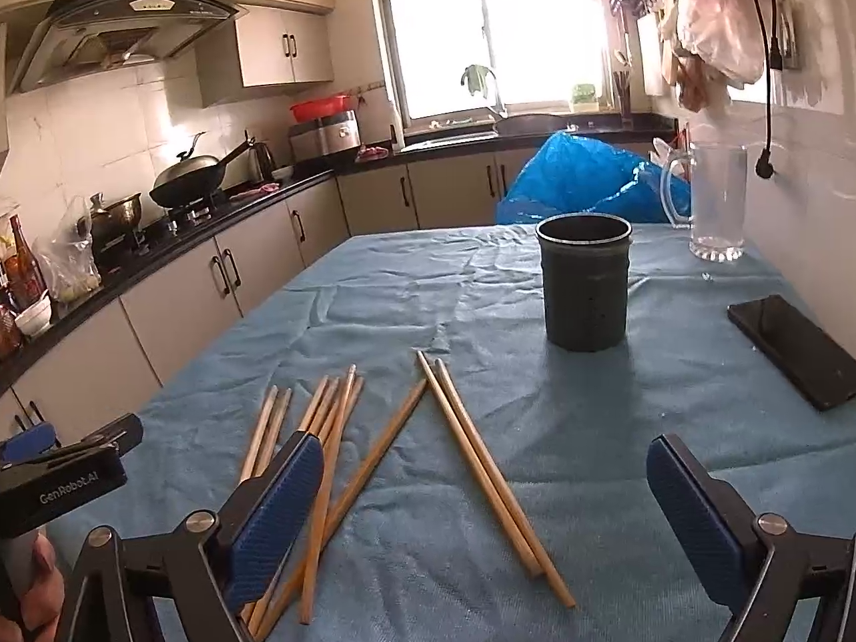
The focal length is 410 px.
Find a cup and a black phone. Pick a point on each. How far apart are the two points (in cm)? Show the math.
Cup: pixel (582, 247), depth ≈ 30.2 cm
Black phone: pixel (800, 350), depth ≈ 28.3 cm
Offset in the image plane ≈ 22.2 cm
Depth offset = 30.2 - 28.3 = 1.9 cm
Total distance = sqrt(offset in the image plane^2 + depth offset^2) = sqrt(22.2^2 + 1.9^2) = 22.3 cm
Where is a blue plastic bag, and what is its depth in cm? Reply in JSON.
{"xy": [575, 175], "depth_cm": 86.4}
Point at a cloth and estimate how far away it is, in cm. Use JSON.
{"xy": [434, 626], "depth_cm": 15.8}
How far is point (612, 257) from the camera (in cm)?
30.7
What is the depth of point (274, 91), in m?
1.71
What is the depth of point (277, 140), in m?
1.95
